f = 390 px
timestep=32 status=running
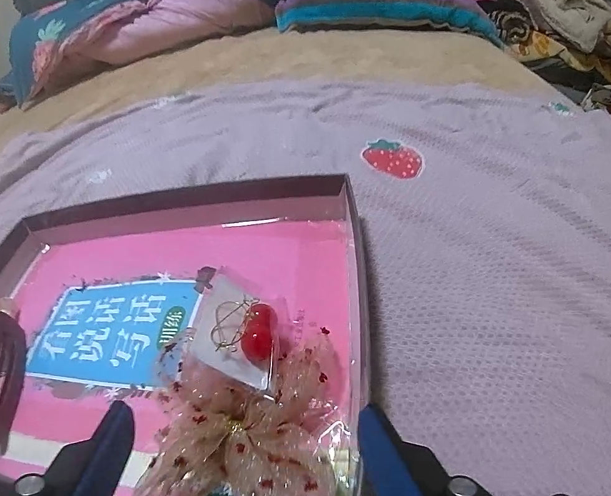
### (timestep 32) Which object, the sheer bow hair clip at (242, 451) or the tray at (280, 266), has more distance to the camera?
the tray

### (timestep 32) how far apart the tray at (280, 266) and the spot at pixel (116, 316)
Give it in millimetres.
around 116 mm

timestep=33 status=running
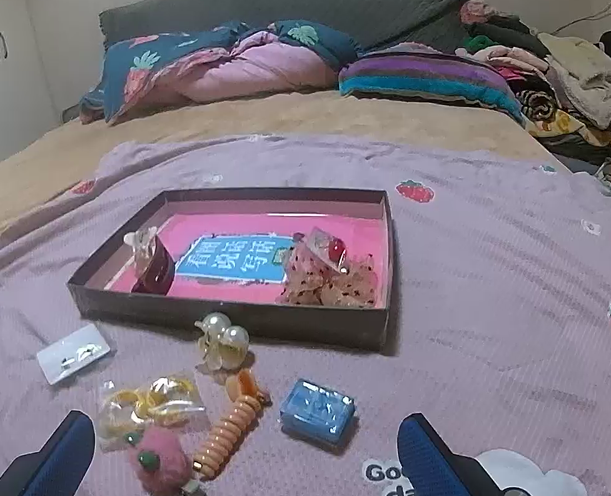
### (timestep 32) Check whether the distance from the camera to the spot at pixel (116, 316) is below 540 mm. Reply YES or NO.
YES

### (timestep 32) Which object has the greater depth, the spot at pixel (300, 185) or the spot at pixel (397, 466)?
the spot at pixel (300, 185)

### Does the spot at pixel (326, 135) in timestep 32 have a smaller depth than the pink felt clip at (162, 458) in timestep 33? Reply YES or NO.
NO

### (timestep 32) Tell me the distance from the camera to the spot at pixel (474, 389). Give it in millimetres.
around 173 mm

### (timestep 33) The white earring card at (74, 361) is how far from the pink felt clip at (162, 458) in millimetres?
around 146 mm

